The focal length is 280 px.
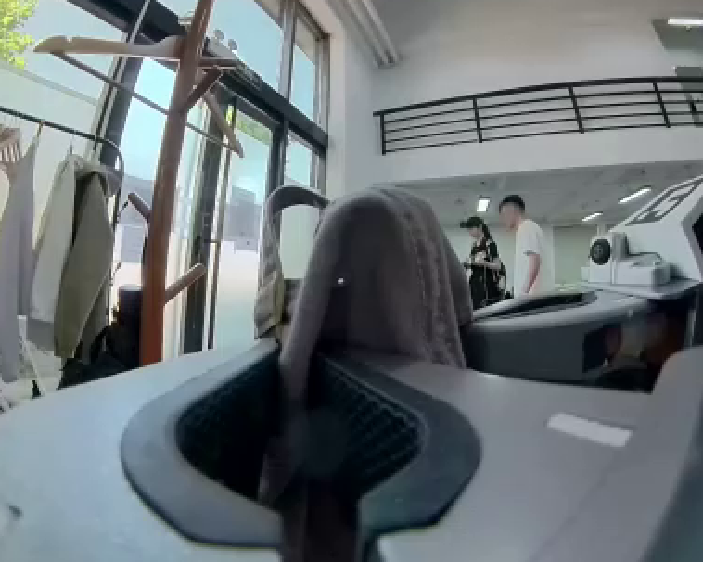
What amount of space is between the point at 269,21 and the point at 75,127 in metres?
2.474

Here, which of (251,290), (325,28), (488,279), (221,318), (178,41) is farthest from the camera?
(325,28)

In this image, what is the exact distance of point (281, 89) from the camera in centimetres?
235.0

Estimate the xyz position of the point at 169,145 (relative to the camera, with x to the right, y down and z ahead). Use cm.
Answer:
(-24.6, -17.8, 29.7)

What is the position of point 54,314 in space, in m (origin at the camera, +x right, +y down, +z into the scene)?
(-0.881, 0.167, 0.586)

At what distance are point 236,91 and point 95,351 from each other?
228.5 cm

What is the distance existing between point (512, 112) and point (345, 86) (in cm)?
259.3

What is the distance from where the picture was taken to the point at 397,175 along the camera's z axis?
4.139 meters

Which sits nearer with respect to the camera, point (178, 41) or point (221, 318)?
point (178, 41)

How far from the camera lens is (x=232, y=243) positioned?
6.663ft

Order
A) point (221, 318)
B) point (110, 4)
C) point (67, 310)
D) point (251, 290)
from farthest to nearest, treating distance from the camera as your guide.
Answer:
point (251, 290), point (221, 318), point (110, 4), point (67, 310)

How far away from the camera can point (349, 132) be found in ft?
11.129

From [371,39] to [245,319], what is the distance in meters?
4.680

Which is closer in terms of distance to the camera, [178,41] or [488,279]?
[178,41]

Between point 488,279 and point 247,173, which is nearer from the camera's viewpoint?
point 247,173

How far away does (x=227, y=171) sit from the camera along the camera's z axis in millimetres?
1845

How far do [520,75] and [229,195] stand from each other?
4700 millimetres

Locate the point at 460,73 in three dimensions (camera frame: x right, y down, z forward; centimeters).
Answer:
(197.4, -323.7, 376.8)

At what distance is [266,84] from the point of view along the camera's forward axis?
2.037 metres

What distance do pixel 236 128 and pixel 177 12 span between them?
1035mm

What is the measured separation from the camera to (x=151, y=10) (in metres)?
0.920

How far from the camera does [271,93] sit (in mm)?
2132

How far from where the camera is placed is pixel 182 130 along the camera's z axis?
307mm
